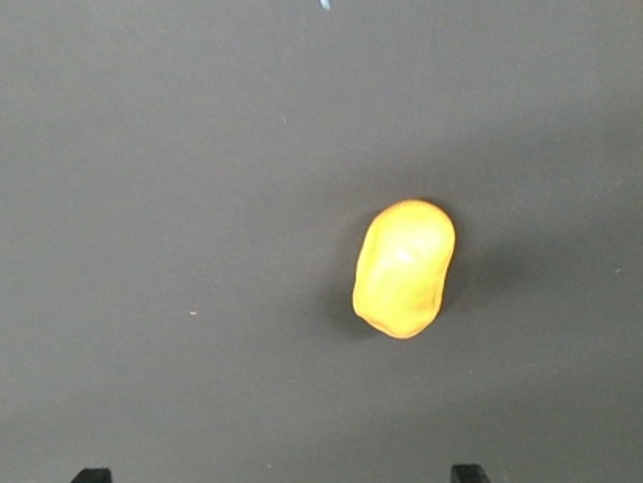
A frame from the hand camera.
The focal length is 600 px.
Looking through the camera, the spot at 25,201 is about 40.8 cm away.
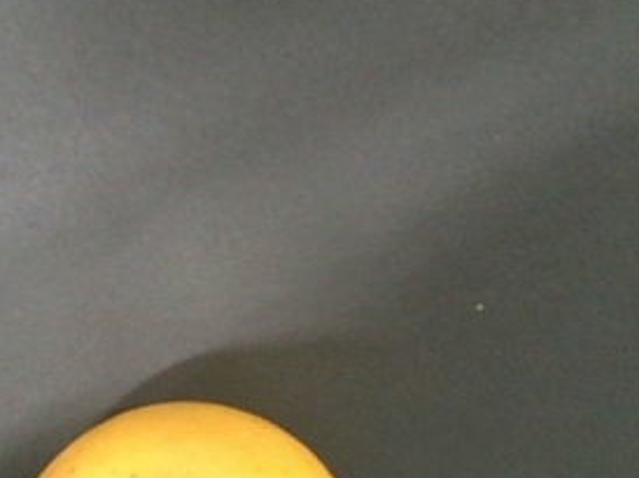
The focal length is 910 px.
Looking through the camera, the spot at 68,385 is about 15.1 cm away.
